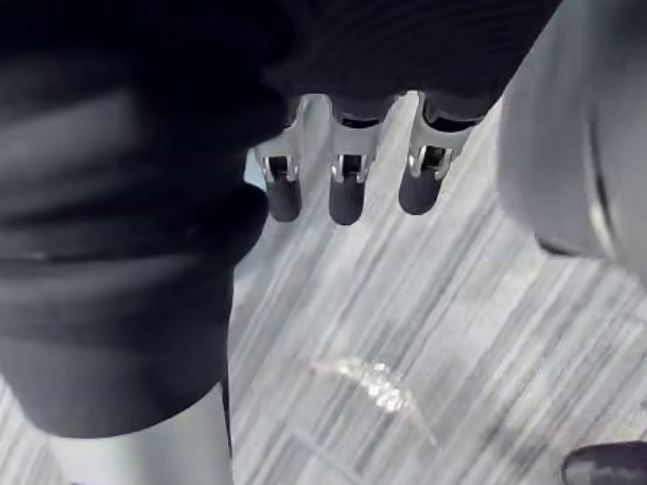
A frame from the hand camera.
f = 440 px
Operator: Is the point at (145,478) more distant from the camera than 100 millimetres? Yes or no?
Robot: no
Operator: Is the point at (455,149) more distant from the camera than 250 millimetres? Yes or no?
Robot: no
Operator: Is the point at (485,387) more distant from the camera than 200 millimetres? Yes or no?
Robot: yes
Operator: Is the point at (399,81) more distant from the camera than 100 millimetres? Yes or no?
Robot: no
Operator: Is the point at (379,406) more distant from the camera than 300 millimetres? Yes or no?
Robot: yes
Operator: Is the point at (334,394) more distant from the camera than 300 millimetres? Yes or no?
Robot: yes
